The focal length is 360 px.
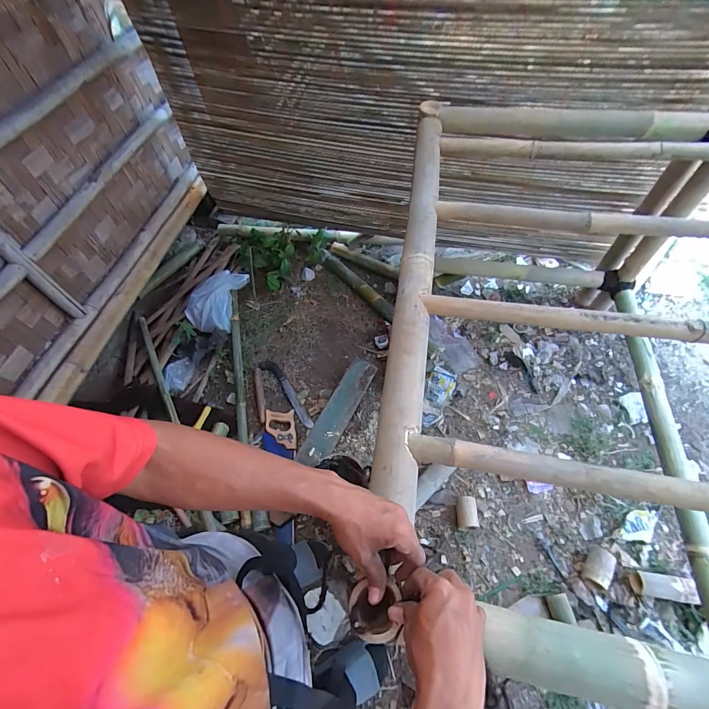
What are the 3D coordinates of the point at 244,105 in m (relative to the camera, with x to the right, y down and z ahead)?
(-0.453, -1.026, 1.471)

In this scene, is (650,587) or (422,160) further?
(650,587)

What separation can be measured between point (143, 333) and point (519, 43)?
1.881m

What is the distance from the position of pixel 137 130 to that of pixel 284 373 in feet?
3.925

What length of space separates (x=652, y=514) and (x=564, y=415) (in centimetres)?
41.5

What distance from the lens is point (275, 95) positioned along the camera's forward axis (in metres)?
1.420

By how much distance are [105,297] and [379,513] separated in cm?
143.9

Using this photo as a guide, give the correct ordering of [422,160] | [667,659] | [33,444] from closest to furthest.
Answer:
[33,444], [667,659], [422,160]

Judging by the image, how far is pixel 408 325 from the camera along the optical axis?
0.677 m

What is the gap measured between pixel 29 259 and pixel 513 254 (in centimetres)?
206.4

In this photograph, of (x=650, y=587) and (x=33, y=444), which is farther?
(x=650, y=587)

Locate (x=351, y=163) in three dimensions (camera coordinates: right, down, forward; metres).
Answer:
(-0.014, -0.815, 1.521)

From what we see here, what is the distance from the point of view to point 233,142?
1.636 meters

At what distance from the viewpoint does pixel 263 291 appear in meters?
1.913

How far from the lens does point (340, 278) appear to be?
6.315 feet

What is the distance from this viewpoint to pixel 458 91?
3.931ft

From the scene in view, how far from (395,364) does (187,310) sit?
145.3 cm

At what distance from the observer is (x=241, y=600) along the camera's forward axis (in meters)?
0.383

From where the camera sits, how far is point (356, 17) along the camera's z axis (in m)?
1.138

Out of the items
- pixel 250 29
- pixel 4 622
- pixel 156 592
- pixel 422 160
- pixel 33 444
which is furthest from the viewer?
pixel 250 29

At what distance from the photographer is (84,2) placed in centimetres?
119.9

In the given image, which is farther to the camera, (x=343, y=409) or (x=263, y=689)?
(x=343, y=409)

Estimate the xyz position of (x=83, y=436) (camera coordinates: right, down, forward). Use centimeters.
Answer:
(-20.9, 6.3, 27.5)
